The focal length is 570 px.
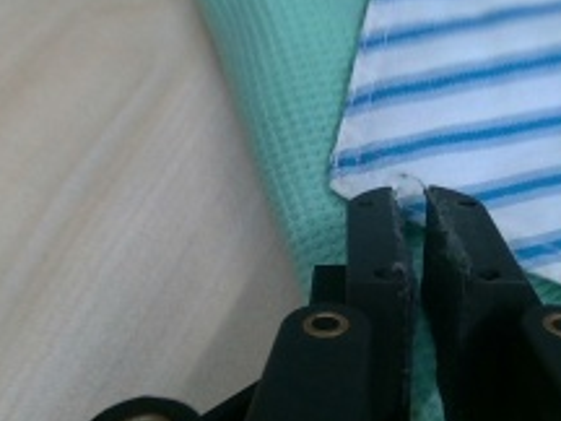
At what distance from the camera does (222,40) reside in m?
0.142

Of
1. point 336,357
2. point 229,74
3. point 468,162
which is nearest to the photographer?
point 336,357

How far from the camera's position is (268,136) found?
0.120 m

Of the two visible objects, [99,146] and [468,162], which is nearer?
[468,162]

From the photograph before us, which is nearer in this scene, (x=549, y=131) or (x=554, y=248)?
(x=554, y=248)

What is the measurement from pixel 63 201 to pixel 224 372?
58 mm

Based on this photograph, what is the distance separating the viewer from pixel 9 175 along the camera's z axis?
5.88 inches

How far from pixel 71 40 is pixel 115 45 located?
0.48 inches

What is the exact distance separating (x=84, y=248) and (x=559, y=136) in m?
0.114

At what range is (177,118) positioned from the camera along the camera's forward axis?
152 millimetres

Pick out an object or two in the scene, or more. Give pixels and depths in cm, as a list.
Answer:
- folded mint-green cloth (266, 32): 13.0 cm

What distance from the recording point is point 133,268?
13.9 centimetres

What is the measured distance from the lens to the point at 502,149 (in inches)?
4.73

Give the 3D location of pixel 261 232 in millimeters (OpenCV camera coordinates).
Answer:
(-4, 5, 139)

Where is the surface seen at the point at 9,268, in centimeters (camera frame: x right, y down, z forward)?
(-6.2, 1.4, 14.1)

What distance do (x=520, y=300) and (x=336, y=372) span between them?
0.091 feet

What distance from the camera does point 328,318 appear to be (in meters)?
0.072

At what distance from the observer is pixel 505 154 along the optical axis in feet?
0.392
